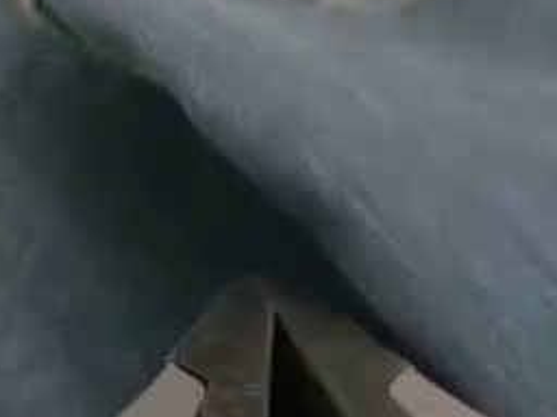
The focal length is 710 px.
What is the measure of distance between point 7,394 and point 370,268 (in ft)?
0.32

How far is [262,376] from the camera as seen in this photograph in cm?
7.3

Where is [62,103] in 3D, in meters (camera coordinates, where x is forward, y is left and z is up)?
(0.176, 0.056, 0.027)

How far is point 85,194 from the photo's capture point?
0.571ft

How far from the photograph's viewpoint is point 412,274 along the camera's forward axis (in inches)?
4.26

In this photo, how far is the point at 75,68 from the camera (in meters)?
0.18

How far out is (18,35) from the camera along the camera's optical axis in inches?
7.02

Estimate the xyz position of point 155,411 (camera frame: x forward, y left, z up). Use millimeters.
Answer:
(64, 11, -18)

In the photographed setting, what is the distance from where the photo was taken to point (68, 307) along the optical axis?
0.17m

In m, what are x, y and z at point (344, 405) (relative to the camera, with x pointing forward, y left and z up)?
(0.068, -0.006, -0.018)

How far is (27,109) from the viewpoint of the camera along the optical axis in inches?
6.93

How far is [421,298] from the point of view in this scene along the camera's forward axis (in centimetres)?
10.7

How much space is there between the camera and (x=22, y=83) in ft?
0.58
